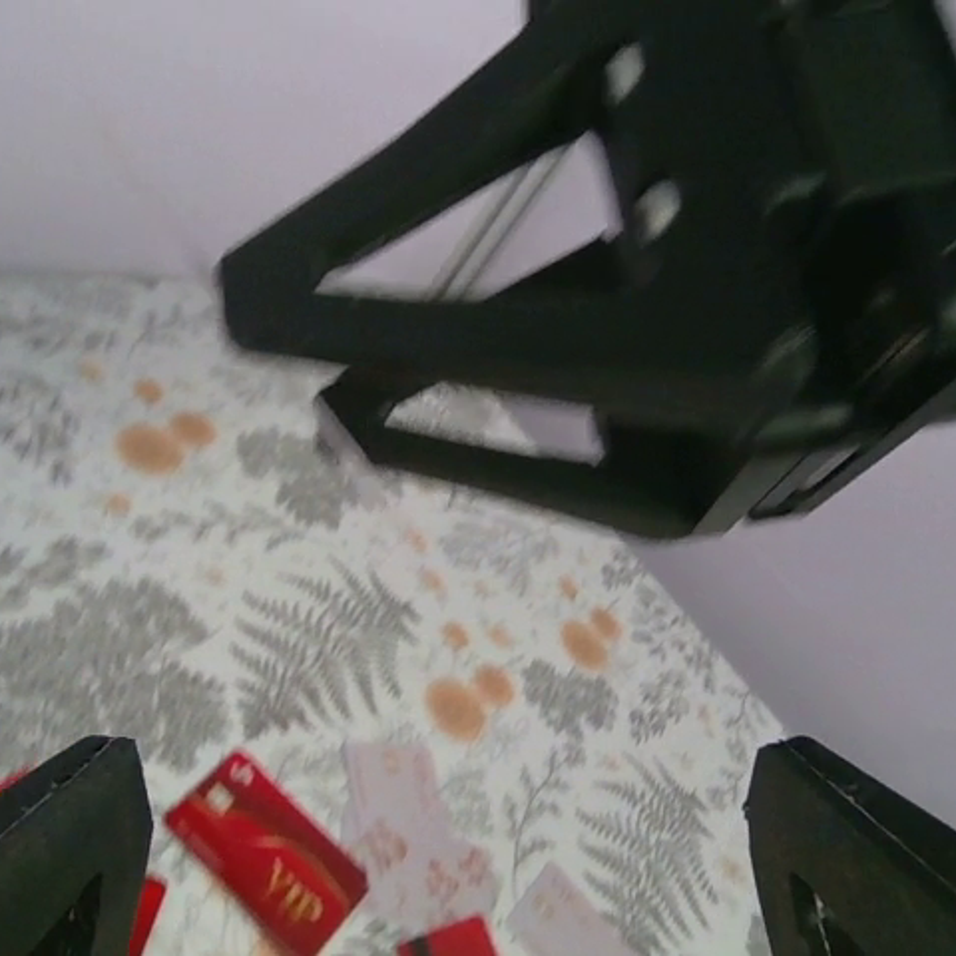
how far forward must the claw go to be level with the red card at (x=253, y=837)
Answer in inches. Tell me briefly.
8.1 inches from the fingertips.
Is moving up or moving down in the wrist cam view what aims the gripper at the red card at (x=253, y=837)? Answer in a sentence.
That's a move down.
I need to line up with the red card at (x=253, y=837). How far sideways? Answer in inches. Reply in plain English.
Roughly 3.4 inches to the left for the red card at (x=253, y=837).
